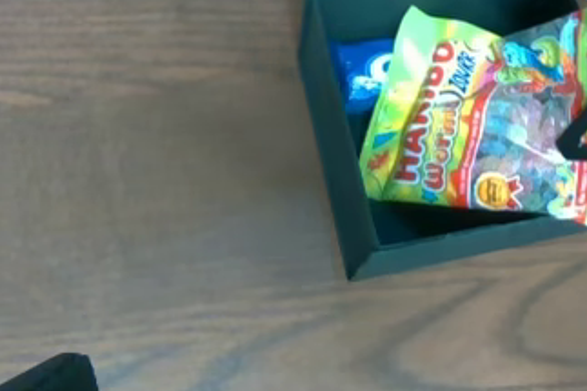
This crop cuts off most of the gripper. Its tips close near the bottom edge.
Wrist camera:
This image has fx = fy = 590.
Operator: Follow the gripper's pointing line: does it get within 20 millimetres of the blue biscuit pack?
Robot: Nope
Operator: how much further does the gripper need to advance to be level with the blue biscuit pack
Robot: About 351 millimetres, forward only.
